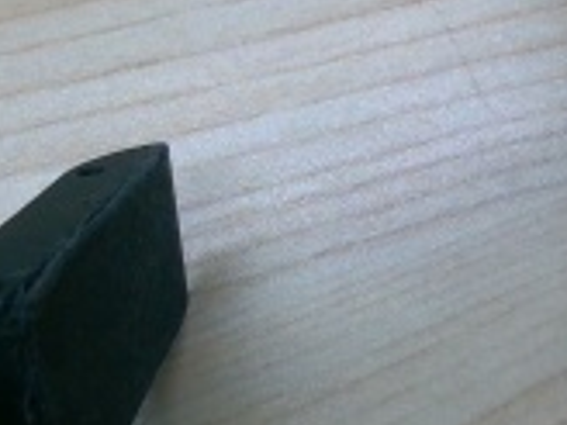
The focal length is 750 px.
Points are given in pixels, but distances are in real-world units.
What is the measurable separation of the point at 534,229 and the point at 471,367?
0.86 inches

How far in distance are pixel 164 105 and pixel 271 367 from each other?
45 millimetres

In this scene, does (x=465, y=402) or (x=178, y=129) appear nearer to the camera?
(x=465, y=402)

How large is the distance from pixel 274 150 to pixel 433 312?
3.4 cm

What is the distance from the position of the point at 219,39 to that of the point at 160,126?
0.057ft

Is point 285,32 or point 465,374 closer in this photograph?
point 465,374

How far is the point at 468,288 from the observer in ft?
0.328

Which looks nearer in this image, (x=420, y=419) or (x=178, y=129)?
(x=420, y=419)

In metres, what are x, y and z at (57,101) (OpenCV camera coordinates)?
(-0.034, -0.017, 0.122)

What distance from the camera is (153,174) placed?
87mm

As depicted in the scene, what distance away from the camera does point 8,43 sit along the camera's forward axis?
0.129 m

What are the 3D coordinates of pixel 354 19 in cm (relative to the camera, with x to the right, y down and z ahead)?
(1.2, -3.1, 12.1)

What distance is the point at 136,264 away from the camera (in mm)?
83

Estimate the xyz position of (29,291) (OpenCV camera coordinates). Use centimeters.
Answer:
(-2.1, 0.7, 6.7)

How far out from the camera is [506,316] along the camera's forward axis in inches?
3.84

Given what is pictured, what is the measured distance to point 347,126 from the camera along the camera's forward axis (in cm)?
11.3

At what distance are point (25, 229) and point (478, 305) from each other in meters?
0.056

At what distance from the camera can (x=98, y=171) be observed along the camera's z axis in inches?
3.44

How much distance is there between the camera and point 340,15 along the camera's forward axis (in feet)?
0.400

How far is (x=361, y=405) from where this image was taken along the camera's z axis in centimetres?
9.6

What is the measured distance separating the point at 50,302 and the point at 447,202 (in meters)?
0.058
